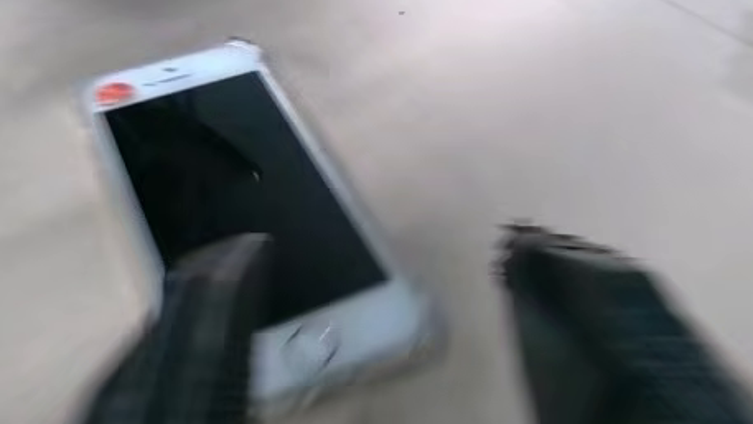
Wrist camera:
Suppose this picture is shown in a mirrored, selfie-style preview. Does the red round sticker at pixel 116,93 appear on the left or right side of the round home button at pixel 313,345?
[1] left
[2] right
2
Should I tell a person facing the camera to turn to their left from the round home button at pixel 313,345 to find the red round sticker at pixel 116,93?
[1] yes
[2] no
2
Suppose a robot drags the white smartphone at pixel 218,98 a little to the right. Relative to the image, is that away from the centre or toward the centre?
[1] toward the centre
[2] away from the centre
1
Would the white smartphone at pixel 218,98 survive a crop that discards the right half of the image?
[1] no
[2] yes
2
